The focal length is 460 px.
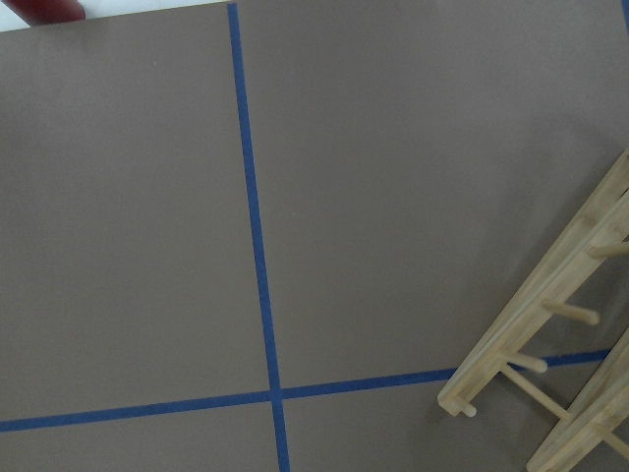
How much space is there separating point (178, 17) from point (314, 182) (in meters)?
0.222

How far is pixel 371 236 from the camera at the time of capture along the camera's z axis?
44.1cm

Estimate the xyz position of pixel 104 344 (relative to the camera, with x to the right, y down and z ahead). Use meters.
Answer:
(-0.201, 0.102, 0.437)

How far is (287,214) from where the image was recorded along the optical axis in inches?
17.52

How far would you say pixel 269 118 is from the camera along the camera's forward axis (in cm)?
45.5

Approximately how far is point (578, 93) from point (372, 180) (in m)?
0.221

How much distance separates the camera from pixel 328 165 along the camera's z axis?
449 mm

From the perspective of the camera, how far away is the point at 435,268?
1.432 ft

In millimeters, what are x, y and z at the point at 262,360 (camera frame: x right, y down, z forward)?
(-49, 116, 432)

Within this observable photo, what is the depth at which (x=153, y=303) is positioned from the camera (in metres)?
0.440

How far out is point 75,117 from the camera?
459mm

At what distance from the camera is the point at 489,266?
0.435 meters

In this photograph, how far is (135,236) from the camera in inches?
17.57

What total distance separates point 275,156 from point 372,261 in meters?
0.140

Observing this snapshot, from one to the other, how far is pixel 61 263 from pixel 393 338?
1.083ft

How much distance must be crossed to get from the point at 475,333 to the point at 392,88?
25.2 centimetres

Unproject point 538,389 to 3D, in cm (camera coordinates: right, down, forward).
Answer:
(20.5, 13.9, 41.7)

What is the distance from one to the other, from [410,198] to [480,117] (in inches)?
4.19

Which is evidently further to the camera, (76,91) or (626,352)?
(76,91)
